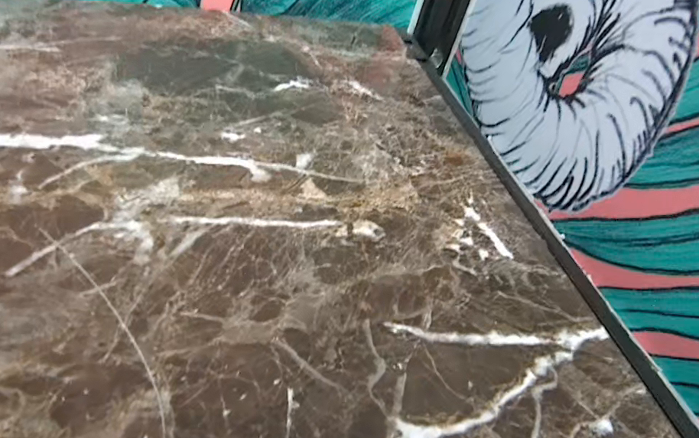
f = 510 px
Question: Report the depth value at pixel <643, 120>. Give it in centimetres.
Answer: 32.4

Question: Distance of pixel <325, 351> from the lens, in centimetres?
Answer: 21.2

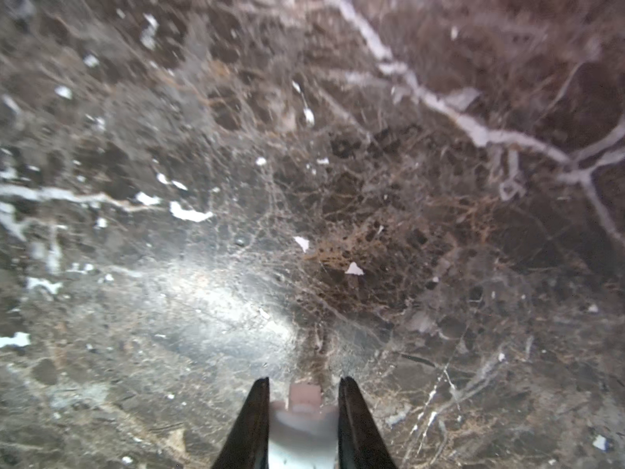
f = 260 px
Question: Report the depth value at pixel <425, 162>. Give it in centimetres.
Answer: 12.2

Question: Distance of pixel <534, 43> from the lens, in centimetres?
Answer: 11.4

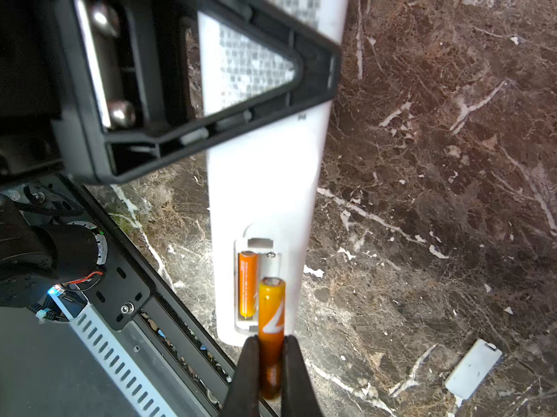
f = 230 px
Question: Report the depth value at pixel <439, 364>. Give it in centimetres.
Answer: 25.1

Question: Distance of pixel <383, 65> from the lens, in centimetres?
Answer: 27.1

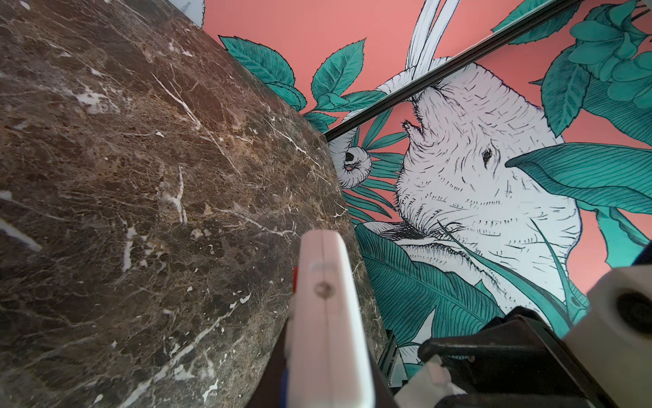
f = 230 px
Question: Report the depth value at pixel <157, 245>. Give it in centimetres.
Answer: 23.4

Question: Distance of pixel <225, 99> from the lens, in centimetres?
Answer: 42.0

